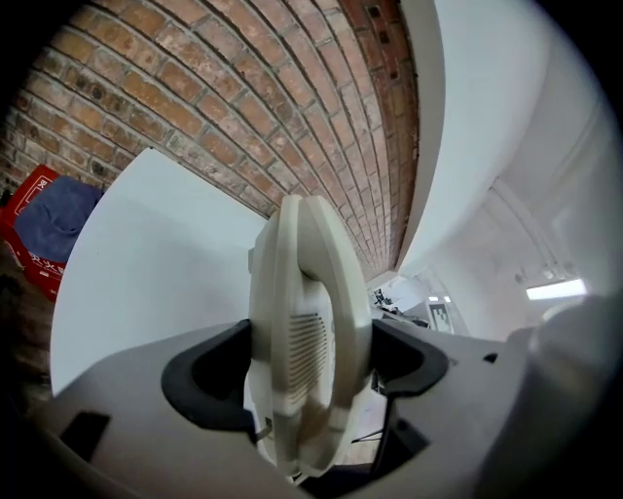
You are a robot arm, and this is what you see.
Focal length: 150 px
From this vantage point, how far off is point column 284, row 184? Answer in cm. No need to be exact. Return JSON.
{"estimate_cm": 46}

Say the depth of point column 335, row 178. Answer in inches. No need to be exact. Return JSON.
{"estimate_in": 20}

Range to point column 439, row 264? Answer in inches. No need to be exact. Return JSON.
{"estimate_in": 99}

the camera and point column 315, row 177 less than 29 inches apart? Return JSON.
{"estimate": true}

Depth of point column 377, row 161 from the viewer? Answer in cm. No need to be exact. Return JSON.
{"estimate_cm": 50}

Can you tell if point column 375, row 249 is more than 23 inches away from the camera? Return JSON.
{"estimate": true}

